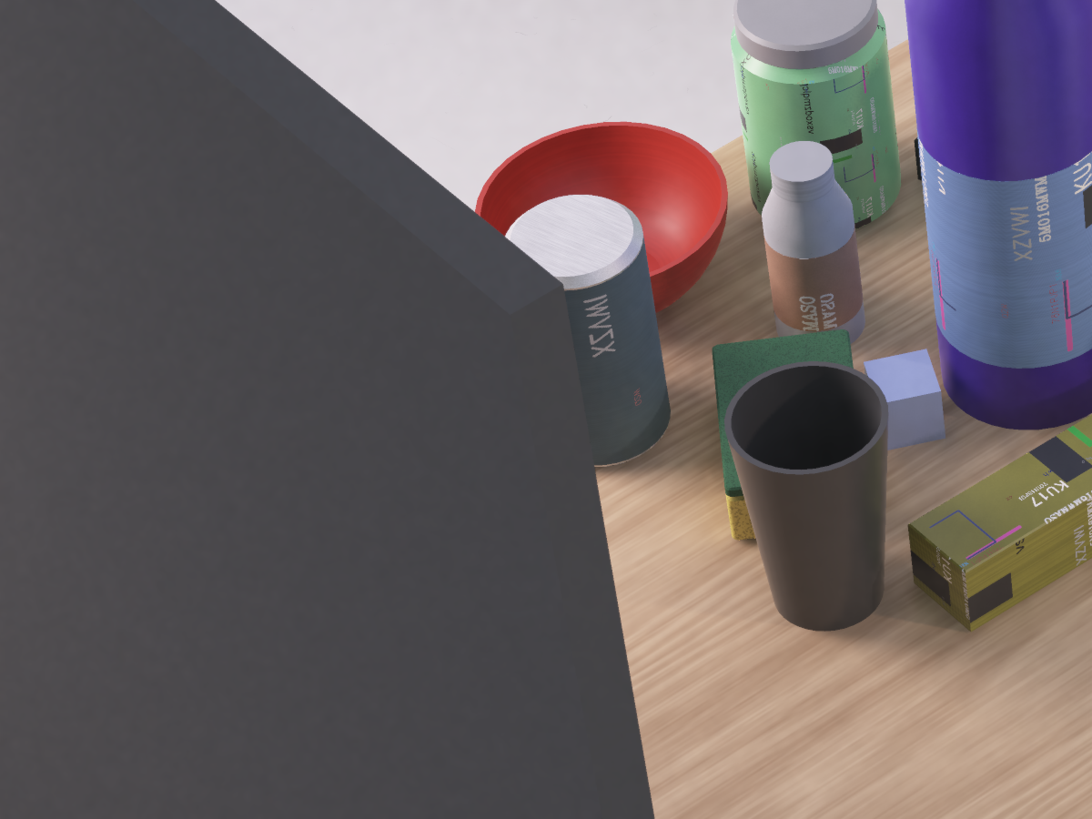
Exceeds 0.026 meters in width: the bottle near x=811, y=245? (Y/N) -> Y
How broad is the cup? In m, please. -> 0.06 meters
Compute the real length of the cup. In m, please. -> 0.13 meters
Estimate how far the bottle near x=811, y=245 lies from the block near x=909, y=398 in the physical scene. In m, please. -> 0.09 meters
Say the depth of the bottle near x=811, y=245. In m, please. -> 2.19 meters
